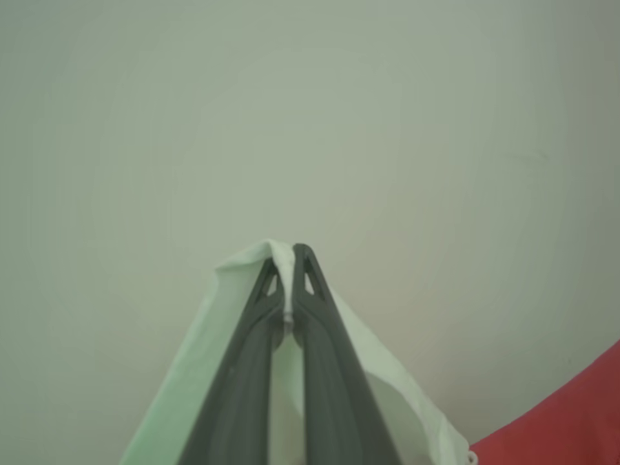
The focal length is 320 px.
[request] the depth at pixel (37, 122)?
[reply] 222 mm
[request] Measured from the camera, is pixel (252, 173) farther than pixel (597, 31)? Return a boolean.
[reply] false
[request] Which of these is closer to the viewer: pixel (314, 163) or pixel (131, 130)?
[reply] pixel (131, 130)
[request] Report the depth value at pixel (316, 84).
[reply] 313 mm
